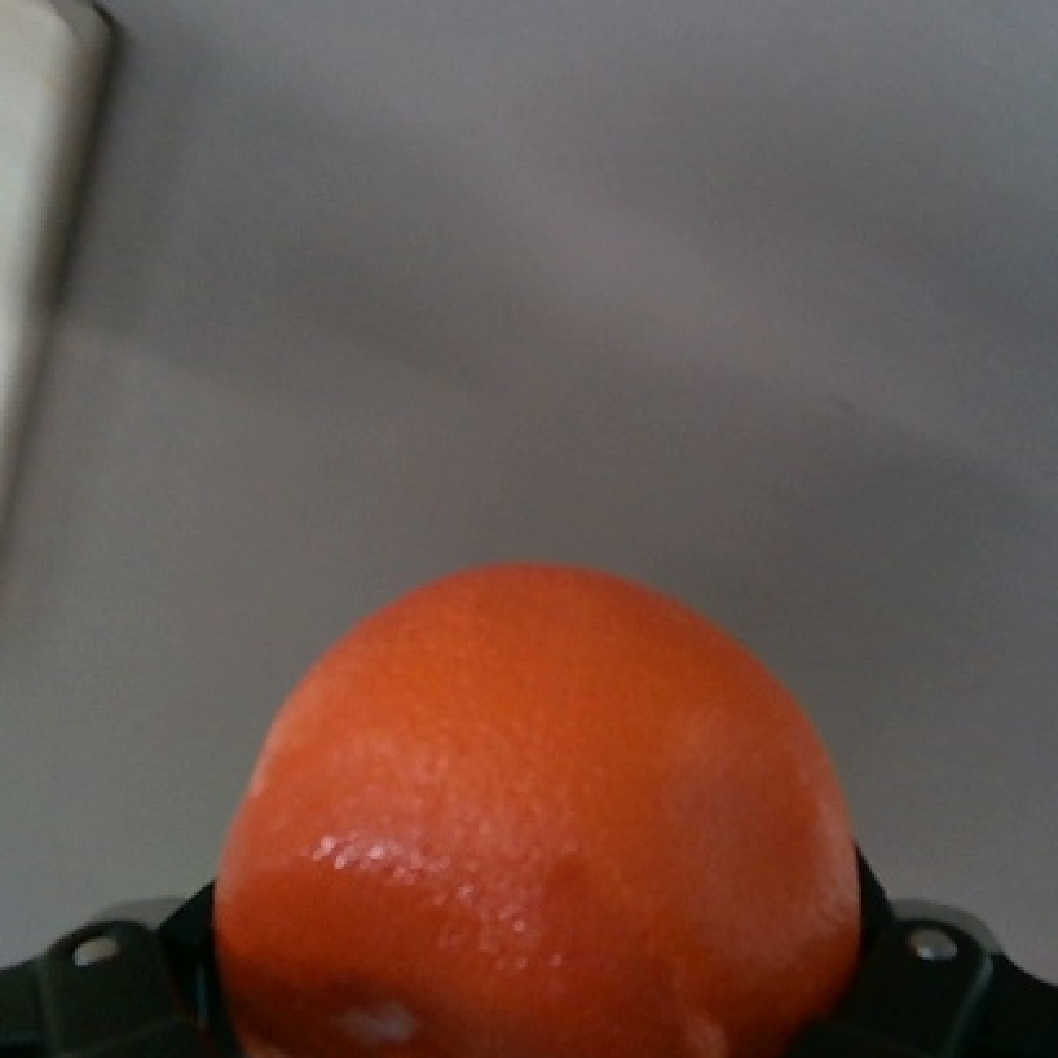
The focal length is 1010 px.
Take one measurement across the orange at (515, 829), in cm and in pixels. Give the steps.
Actual span ≈ 7.1 cm
Edges: (231, 829), (849, 829)
Apparent span = 849 - 231 = 618 px
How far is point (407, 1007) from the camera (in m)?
0.098
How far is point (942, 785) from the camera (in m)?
0.336
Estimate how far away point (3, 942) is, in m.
0.419
